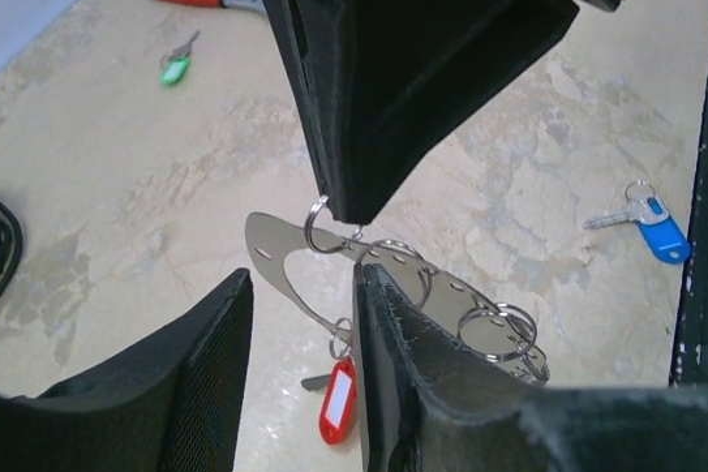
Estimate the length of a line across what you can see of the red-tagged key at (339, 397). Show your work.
Actual size ≈ 4.7 cm
Edges: (332, 443), (346, 358)
Size in the image = √((346 - 332)² + (443 - 358)²) = 86 px
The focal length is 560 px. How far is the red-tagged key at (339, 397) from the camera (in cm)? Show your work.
Distance from the camera = focal length × actual size / size in the image = 560 × 4.7 / 86 = 30.6 cm
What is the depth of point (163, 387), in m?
0.073
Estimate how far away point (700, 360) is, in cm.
30.9
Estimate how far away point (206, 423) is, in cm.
9.3
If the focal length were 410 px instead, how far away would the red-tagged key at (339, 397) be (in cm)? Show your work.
Distance from the camera = focal length × actual size / size in the image = 410 × 4.7 / 86 = 22.4 cm
